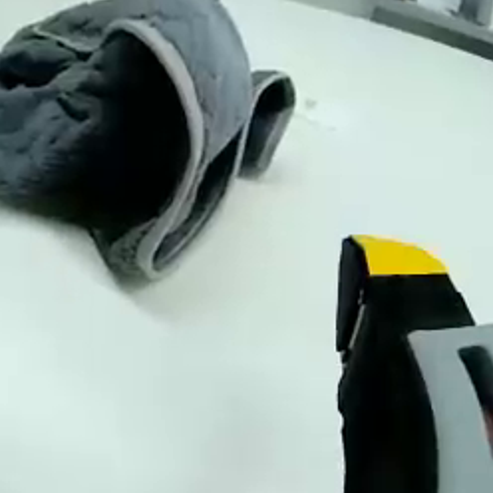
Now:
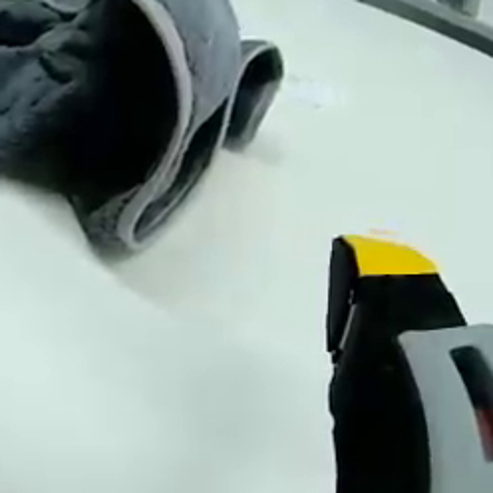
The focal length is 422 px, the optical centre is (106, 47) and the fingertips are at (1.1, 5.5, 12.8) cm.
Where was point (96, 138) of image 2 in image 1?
[114, 173]
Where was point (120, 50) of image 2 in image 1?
[133, 89]
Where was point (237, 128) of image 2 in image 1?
[252, 156]
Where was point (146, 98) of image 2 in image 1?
[159, 133]
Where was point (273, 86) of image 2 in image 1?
[286, 113]
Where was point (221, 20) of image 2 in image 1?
[231, 55]
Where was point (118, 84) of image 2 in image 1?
[132, 121]
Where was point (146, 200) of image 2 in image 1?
[163, 231]
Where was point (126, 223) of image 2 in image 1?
[145, 253]
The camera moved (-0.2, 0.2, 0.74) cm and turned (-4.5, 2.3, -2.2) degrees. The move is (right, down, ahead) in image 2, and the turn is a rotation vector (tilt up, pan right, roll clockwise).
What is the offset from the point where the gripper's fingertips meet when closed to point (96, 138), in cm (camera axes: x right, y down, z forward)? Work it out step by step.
In image 1: (114, 173)
Lens distortion: small
Without the rotation = (114, 173) rotated by (4.5, -2.3, 2.2) degrees = (93, 138)
Disparity in x = 93 − 96 = -3 px, too small to triangulate
Depth ≈ 19.8 cm
Right of the camera = (x − centre x) × depth ÷ focal length = (96 − 106) × 19.8 ÷ 422 = -0.5 cm
Down from the camera = (y − centre y) × depth ÷ focal length = (138 − 47) × 19.8 ÷ 422 = 4.3 cm
From the fingertips = (right, down, depth) − fingertips = (-0.5, 4.3, 19.8) − (1.1, 5.5, 12.8) = (-1.6, -1.2, 7.0) cm
Would the fingertips close on that exact spot? no
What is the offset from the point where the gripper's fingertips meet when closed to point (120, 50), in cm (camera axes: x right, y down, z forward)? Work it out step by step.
In image 1: (133, 89)
Lens distortion: small
Without the rotation = (133, 89) rotated by (4.5, -2.3, 2.2) degrees = (115, 56)
Disparity in y = 56 − 50 = 6 px, too small to triangulate
Depth ≈ 19.3 cm
Right of the camera = (x − centre x) × depth ÷ focal length = (120 − 106) × 19.3 ÷ 422 = 0.6 cm
Down from the camera = (y − centre y) × depth ÷ focal length = (50 − 47) × 19.3 ÷ 422 = 0.1 cm
From the fingertips = (right, down, depth) − fingertips = (0.6, 0.1, 19.3) − (1.1, 5.5, 12.8) = (-0.5, -5.4, 6.5) cm
Would the fingertips close on that exact spot? no
